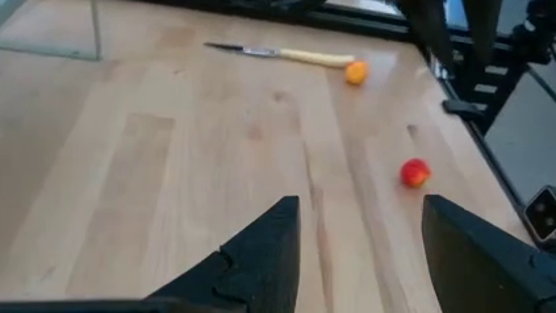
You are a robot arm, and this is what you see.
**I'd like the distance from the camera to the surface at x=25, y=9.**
0.599 m.

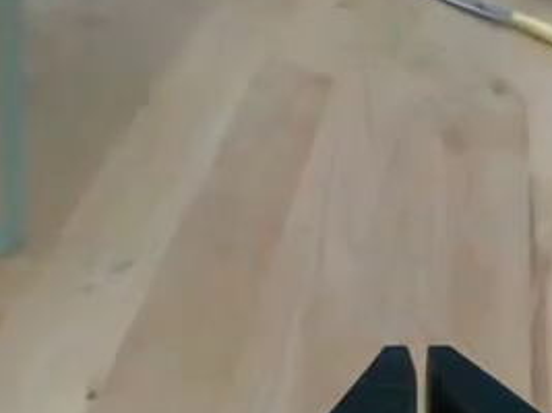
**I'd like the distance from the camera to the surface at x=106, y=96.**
0.386 m.

